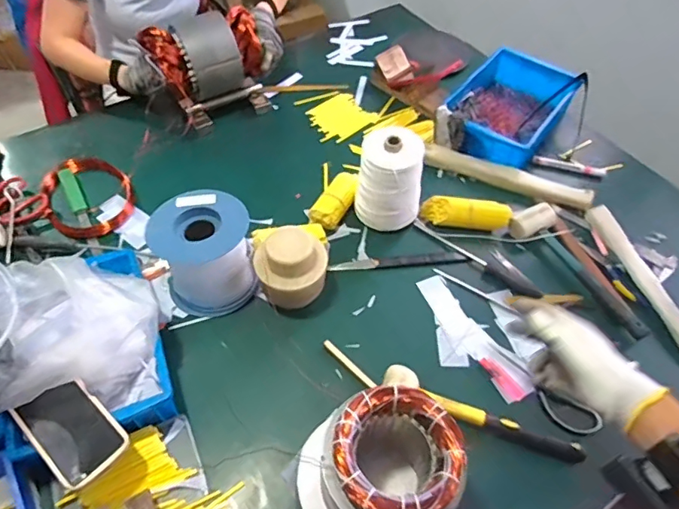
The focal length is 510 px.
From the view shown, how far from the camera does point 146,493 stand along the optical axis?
0.64m

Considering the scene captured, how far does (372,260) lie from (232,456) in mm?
393

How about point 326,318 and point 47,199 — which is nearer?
point 326,318

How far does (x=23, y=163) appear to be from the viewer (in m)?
1.11

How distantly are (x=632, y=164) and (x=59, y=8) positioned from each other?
127.3cm

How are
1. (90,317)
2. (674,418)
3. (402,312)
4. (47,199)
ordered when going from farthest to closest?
(47,199) > (402,312) > (90,317) > (674,418)

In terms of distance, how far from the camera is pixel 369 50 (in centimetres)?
135.4

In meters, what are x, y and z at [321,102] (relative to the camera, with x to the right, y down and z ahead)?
(-0.043, -0.354, 1.179)

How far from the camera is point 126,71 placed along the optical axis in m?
1.10

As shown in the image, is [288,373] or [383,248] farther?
[383,248]

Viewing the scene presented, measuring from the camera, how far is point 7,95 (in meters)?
2.36

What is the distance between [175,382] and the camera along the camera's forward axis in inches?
29.85

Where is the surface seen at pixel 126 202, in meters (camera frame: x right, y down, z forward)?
(-0.418, -0.103, 0.998)

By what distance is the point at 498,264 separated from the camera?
909 millimetres

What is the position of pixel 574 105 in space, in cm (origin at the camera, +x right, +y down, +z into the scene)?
(52.5, -33.2, 113.2)

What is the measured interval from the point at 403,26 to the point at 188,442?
119.9 centimetres

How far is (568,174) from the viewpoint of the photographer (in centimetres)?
104.3

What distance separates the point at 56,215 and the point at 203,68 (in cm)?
41.1

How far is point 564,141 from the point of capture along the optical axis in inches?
46.29

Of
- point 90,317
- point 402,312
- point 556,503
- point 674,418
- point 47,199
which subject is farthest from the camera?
point 47,199

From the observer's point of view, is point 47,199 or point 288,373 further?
point 47,199

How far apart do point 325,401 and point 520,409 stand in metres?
0.29

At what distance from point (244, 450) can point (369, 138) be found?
53.5cm
